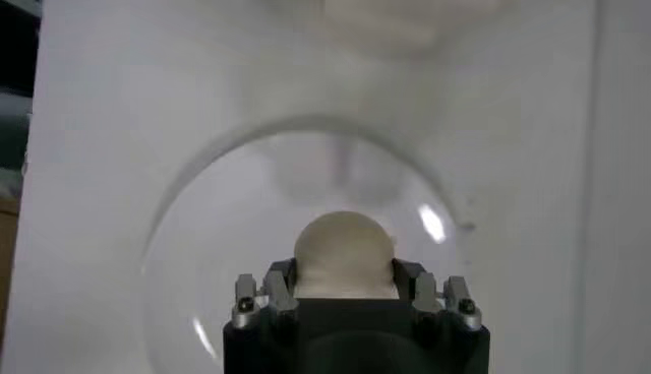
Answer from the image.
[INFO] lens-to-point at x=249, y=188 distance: 32.4 centimetres
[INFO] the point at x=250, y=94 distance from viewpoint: 33.6 centimetres
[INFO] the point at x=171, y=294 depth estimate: 31.1 centimetres
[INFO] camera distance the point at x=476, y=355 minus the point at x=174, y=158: -19.2 centimetres
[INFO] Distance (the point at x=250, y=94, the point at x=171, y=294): 20.6 centimetres
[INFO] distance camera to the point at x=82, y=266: 31.0 centimetres
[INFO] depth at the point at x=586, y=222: 39.9 centimetres
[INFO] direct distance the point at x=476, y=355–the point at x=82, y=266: 33.8 centimetres
